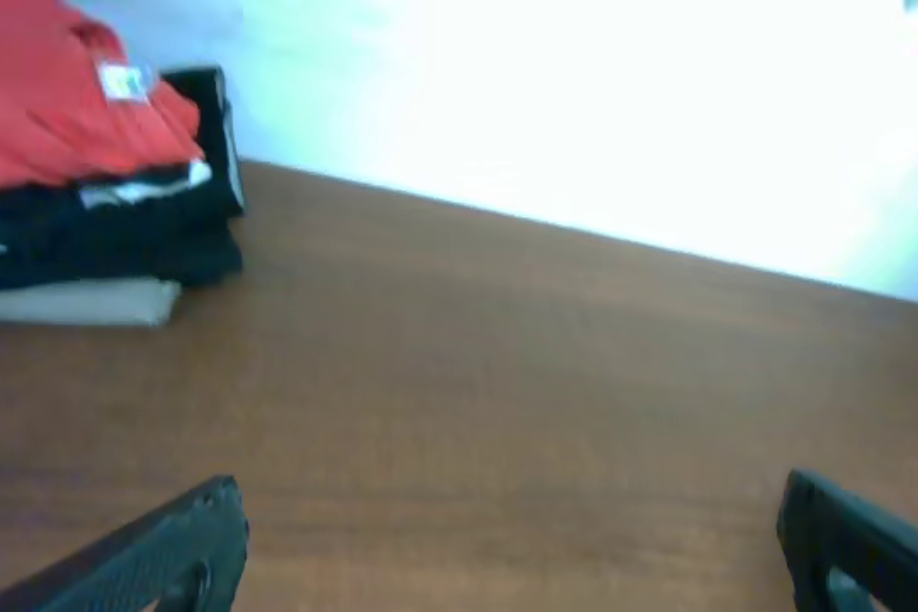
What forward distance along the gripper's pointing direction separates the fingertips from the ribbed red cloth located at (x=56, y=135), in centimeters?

~27.6 centimeters.

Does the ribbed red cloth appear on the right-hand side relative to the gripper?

No.

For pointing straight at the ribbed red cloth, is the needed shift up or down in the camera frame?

Up.

